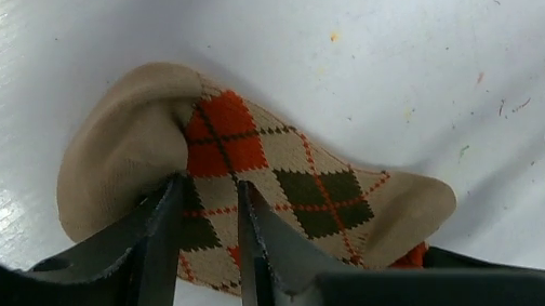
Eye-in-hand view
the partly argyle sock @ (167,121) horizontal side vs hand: Left.
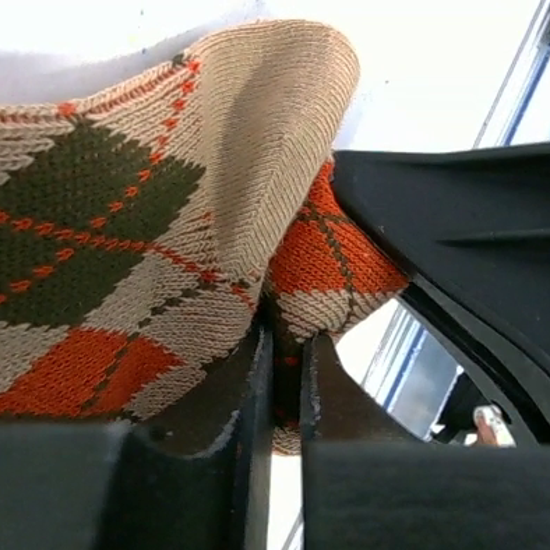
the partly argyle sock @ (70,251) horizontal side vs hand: Left.
